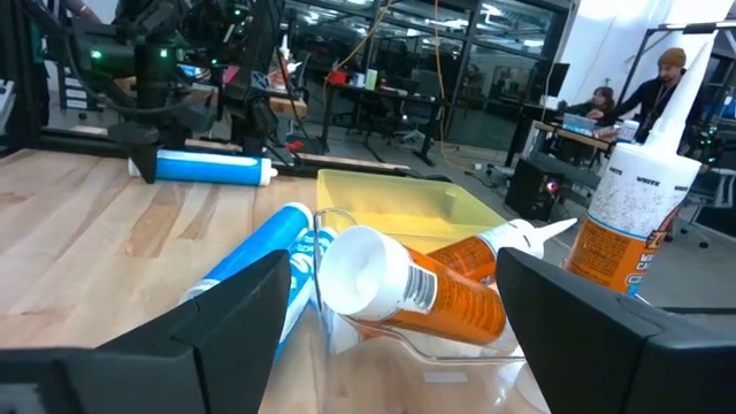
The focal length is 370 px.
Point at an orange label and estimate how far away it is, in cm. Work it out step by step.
Pixel: (464, 317)
Edges: (438, 334), (459, 276)
Apparent size = √((459 - 438)² + (334 - 276)²) = 62 px
Real size ≈ 3.9 cm
Distance from the camera = focal length · real size / apparent size = 370 · 3.9 / 62 = 23.3 cm
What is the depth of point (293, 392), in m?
0.27
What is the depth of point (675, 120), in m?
0.24
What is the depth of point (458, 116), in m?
5.08
